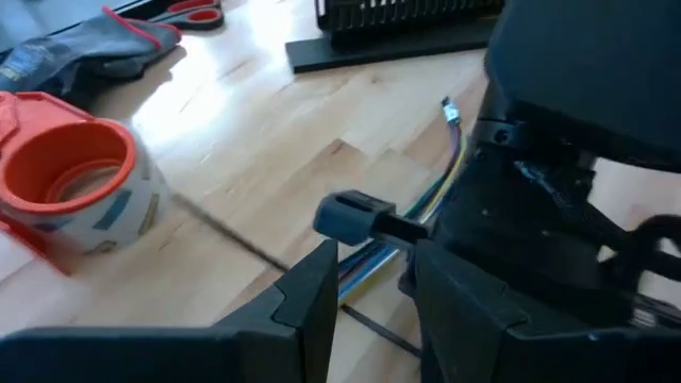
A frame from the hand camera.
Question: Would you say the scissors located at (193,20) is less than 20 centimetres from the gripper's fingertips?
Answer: no

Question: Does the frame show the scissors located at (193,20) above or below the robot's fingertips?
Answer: above

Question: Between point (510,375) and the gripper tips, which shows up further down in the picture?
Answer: point (510,375)

